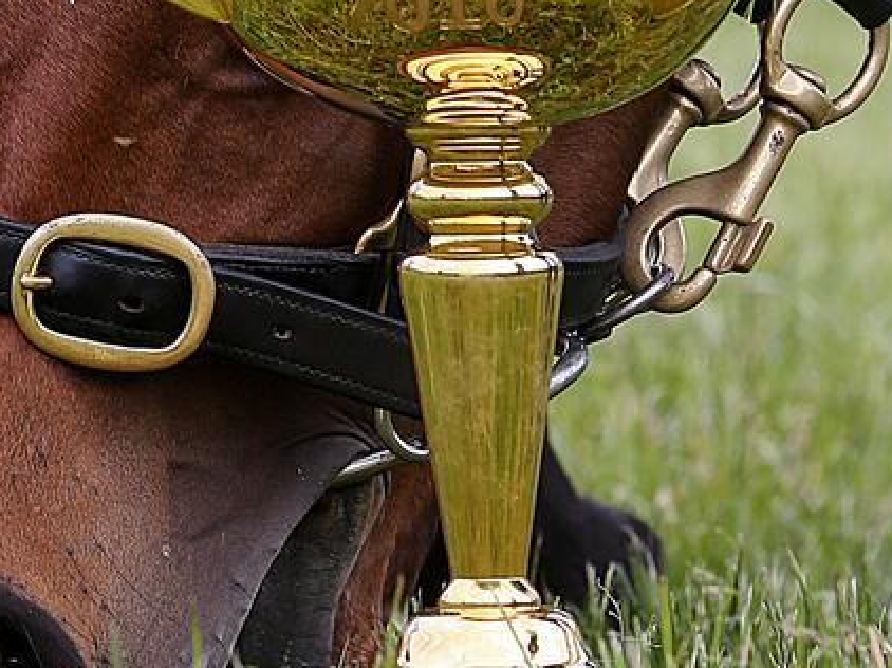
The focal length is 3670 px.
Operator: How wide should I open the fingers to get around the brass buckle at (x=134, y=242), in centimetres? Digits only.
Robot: 4.6
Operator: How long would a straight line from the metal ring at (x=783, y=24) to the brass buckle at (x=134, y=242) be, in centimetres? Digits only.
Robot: 22.9
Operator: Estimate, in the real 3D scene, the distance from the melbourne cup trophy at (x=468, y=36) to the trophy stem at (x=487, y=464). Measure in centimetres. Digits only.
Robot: 12.4
